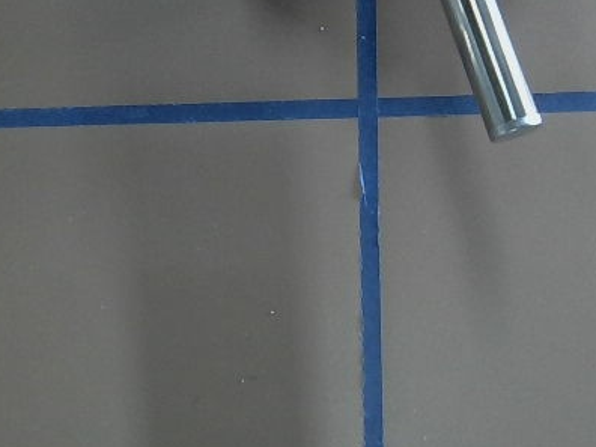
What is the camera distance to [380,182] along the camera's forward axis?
13.84 inches

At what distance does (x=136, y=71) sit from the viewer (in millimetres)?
364

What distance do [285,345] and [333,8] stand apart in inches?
6.87

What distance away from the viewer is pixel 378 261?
13.97 inches

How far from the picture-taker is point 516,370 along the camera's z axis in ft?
1.15

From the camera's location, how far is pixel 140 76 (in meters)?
0.36

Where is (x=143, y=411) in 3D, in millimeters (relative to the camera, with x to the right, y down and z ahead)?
(-80, 98, 378)

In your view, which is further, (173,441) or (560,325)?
(173,441)

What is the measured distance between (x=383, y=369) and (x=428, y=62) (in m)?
0.16

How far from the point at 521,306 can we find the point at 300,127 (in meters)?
0.14

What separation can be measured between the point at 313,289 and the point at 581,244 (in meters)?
0.14

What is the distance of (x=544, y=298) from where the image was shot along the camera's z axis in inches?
13.58

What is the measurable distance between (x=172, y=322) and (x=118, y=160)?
89 mm

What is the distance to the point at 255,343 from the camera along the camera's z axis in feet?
1.20

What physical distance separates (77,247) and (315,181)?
5.13 inches

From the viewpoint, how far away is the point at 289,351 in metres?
0.36

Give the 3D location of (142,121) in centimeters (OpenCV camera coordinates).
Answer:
(-8.1, -5.3, 36.5)

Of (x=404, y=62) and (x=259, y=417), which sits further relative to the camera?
(x=259, y=417)

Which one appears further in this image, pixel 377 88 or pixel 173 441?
pixel 173 441

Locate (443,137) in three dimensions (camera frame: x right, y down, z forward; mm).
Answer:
(73, -43, 345)

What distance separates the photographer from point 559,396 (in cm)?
34.8
